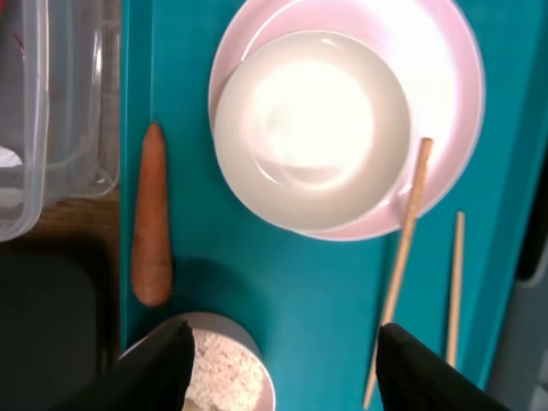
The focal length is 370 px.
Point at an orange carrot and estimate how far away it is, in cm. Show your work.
Location: (152, 273)
Edges: (151, 125), (151, 306)
Apparent span = 306 − 125 = 181 px
Actual span ≈ 12.8 cm
Depth = focal length × actual span ÷ apparent span = 370 × 12.8 ÷ 181 = 26.2 cm
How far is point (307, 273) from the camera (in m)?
0.296
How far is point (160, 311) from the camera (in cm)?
29.3
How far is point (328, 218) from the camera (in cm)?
27.4
